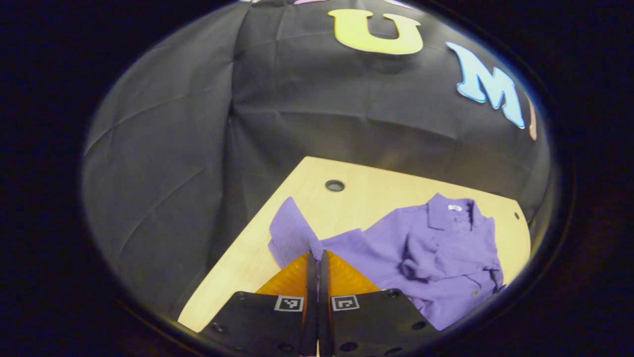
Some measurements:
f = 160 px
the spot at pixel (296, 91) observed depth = 50.6 cm
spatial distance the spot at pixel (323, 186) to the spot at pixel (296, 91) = 42.0 cm
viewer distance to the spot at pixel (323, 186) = 43.7 cm
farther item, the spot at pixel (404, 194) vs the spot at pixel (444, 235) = the spot at pixel (404, 194)
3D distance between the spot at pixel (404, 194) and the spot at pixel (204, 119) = 85.3 cm
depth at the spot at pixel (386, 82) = 36.8 cm
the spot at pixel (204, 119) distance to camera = 53.3 cm
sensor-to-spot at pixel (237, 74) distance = 53.1 cm
